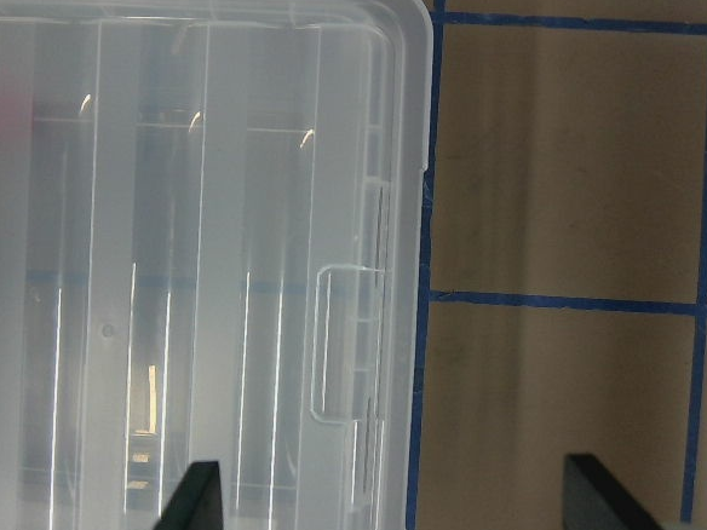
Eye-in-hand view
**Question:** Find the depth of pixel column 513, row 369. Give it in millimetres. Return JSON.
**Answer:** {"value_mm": 485}

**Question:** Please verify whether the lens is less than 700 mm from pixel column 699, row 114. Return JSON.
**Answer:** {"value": true}

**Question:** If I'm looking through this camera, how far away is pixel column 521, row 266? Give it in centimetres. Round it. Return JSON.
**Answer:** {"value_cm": 48}

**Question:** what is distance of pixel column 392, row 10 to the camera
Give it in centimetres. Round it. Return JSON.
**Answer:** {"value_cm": 33}

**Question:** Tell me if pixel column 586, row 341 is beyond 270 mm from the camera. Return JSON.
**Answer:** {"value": true}

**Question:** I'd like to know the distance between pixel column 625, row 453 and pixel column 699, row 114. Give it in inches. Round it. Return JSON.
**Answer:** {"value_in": 12}

